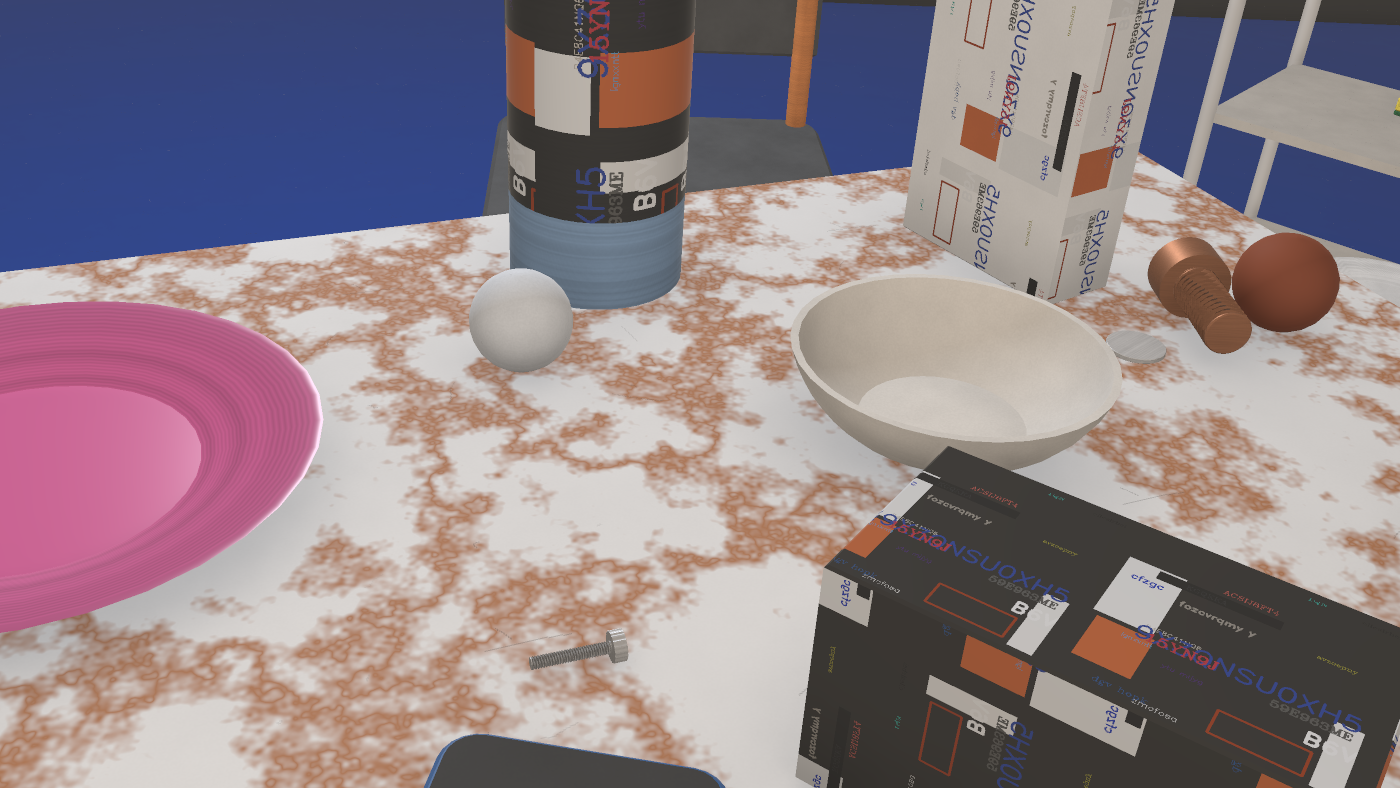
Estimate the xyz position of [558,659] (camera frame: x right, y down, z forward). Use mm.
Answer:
(-41, 76, 392)

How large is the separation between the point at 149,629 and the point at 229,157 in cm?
262.8

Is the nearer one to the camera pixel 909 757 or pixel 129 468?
pixel 909 757

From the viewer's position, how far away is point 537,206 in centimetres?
56.2

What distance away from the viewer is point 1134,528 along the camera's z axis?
34.7cm

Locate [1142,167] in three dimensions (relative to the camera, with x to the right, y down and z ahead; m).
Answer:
(0.243, -0.124, 0.751)

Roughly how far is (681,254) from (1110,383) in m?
0.203

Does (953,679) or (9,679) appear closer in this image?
(953,679)

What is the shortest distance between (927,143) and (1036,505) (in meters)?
0.321

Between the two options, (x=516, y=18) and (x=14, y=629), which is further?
(x=516, y=18)

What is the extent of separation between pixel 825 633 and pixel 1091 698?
0.067 meters

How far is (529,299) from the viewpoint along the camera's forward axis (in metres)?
0.510

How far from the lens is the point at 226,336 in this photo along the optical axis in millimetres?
514

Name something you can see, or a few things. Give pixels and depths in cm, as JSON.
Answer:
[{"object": "bolt", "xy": [608, 647], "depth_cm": 39.7}, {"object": "coin", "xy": [1136, 347], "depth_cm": 57.5}]

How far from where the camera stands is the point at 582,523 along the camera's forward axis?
1.493 ft

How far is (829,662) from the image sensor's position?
34.0 centimetres

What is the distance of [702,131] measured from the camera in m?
1.867

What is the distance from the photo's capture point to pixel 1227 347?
564 millimetres
